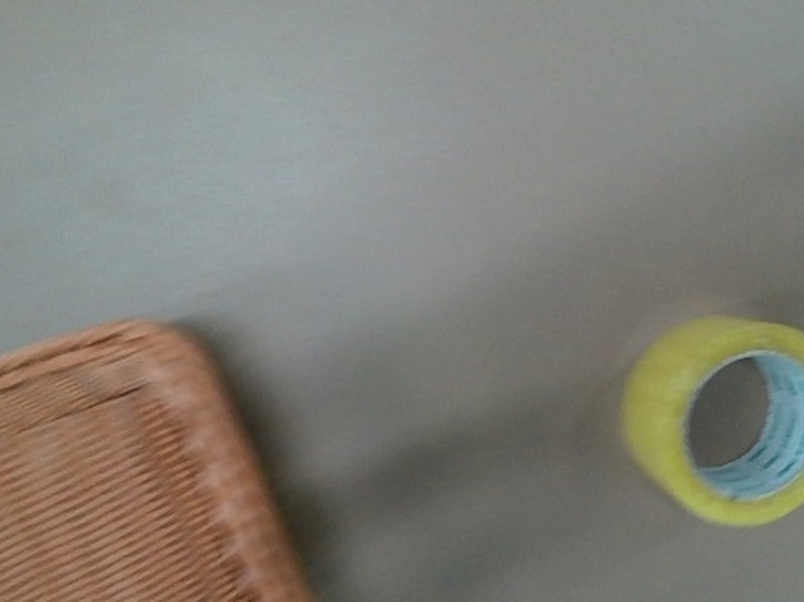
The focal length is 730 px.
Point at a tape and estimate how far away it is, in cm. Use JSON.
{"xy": [778, 475], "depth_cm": 39.8}
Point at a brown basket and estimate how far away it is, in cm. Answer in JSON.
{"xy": [49, 503], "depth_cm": 38.0}
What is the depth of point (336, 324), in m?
0.39
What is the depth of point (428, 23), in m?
0.37
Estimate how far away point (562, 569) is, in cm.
42.7
